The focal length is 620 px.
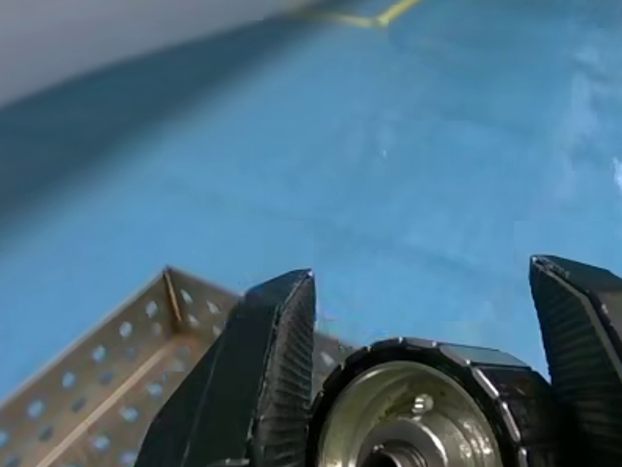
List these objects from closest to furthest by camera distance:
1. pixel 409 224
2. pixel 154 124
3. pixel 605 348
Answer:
pixel 605 348 < pixel 409 224 < pixel 154 124

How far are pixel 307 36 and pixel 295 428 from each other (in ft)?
1.933

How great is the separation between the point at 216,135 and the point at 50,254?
0.494ft

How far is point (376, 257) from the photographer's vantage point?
0.338 metres

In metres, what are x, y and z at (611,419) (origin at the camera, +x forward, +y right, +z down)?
(0.066, 0.033, 0.020)

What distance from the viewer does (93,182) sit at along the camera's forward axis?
0.424 metres

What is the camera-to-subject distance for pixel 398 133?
1.467ft

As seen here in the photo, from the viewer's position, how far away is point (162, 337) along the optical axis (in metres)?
0.293

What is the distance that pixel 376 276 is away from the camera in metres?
0.326

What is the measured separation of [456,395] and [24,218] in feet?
1.231

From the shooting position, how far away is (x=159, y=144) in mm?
459

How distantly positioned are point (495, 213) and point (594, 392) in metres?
0.304

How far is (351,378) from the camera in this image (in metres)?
0.087

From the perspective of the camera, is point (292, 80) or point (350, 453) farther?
point (292, 80)

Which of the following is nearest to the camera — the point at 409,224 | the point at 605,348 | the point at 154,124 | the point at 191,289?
the point at 605,348

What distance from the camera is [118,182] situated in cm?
42.1

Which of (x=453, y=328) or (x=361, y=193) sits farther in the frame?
(x=361, y=193)

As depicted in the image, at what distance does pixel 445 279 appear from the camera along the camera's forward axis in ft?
1.051

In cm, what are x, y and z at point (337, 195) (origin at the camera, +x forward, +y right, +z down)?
(38.8, 1.7, -2.4)

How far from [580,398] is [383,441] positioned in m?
0.025

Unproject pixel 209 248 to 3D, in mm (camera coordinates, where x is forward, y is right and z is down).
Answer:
(354, -56, 8)

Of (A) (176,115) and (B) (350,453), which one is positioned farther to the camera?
(A) (176,115)
